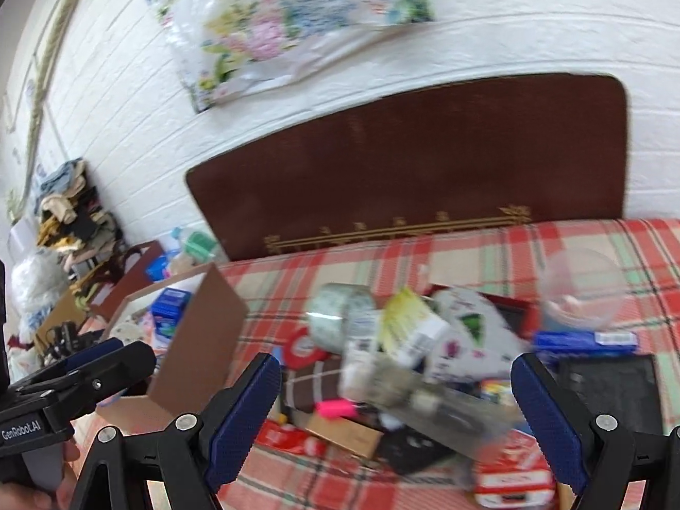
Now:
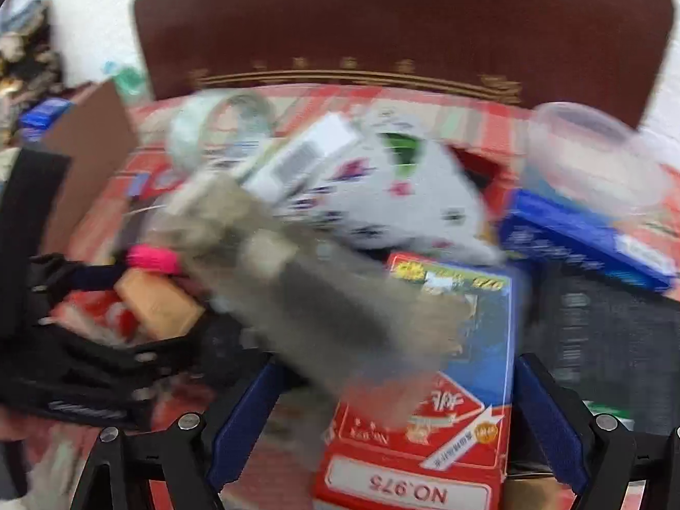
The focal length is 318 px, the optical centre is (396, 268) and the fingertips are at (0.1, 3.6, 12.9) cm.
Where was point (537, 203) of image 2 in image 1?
[548, 336]
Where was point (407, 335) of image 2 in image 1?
[498, 419]
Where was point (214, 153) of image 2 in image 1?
[348, 334]
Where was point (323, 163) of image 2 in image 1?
[431, 342]
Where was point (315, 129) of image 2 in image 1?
[424, 326]
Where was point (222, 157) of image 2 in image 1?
[356, 337]
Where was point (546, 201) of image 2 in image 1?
[553, 333]
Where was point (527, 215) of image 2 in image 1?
[543, 346]
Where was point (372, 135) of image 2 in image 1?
[454, 319]
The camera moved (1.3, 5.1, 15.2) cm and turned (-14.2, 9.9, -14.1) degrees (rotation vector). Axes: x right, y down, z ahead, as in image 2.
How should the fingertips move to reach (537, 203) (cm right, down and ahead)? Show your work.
Match in image 1: (548, 336)
Lens distortion: too large to triangulate
Depth: about 13.9 cm
Right of the camera: about 6.7 cm
Down from the camera: about -3.1 cm
Offset = (right, down, depth) - fingertips = (6.7, -3.1, 13.9) - (0.1, 3.6, 12.9) = (6.6, -6.7, 1.0) cm
Between the fingers? no
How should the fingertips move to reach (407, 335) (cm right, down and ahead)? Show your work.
Match in image 1: (498, 419)
Lens distortion: too large to triangulate
Depth: about 11.0 cm
Right of the camera = (x - centre x) * depth / focal length = (407 - 396) * 11.0 / 318 = 0.4 cm
Down from the camera = (y - centre y) * depth / focal length = (335 - 268) * 11.0 / 318 = 2.3 cm
Offset = (right, down, depth) - fingertips = (0.4, 2.3, 11.0) - (0.1, 3.6, 12.9) = (0.3, -1.3, -1.9) cm
Between the fingers? maybe
